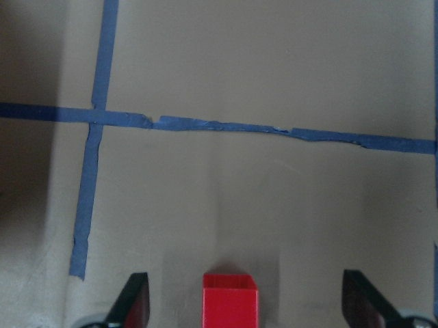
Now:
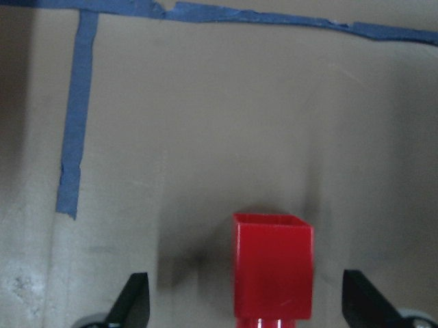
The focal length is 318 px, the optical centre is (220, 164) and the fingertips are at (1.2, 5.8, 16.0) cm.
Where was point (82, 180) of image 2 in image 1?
[89, 250]
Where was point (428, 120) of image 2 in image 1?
[351, 200]
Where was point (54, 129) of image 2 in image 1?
[69, 212]
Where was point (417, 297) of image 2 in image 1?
out of view
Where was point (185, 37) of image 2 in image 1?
[167, 142]
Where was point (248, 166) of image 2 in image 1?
[214, 236]
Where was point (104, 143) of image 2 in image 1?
[106, 222]
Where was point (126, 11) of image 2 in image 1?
[123, 123]
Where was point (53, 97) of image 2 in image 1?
[68, 187]
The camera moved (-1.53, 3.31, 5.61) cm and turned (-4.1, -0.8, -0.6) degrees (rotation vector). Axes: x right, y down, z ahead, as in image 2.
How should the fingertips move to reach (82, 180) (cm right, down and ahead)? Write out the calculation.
In image 1: (89, 250)
Lens distortion: small
With the camera's turn undone = (89, 250) rotated by (4.1, 0.8, 0.6) degrees = (95, 224)
Disparity in y = 224 - 180 = 44 px
Pixels from centre = 224 - 164 = 60 px
Depth = (focal length × move down - pixels from centre × move ahead) / disparity = (318 × 3.31 - 60 × 5.61) / 44 = (1052.58 - 336.6) / 44 = 715.98 / 44 = 16.3 cm
Right of the camera = (x - centre x) × depth / focal length = (82 - 220) × 16.3 / 318 = -7.1 cm
Down from the camera = (y - centre y) × depth / focal length = (180 - 164) × 16.3 / 318 = 0.8 cm
Offset = (right, down, depth) - fingertips = (-7.1, 0.8, 16.3) - (1.2, 5.8, 16.0) = (-8.3, -5.0, 0.3) cm
Would closing now pinch that exact spot? no
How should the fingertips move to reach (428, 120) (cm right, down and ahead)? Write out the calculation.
In image 1: (351, 200)
Lens distortion: small
With the camera's turn undone = (351, 200) rotated by (4.1, 0.8, 0.6) degrees = (355, 179)
Disparity in x = 355 - 428 = -73 px
Pixels from centre = 355 - 220 = 135 px
Depth = (focal length × move right - pixels from centre × move ahead) / disparity = (318 × (-1.53) - 135 × 5.61) / (-73) = (-486.54 - 757.35) / (-73) = -1243.89 / (-73) = 17.0 cm
Right of the camera = (x - centre x) × depth / focal length = (428 - 220) × 17.0 / 318 = 11.1 cm
Down from the camera = (y - centre y) × depth / focal length = (120 - 164) × 17.0 / 318 = -2.4 cm
Offset = (right, down, depth) - fingertips = (11.1, -2.4, 17.0) - (1.2, 5.8, 16.0) = (9.9, -8.2, 1.0) cm
Would closing now pinch that exact spot? no
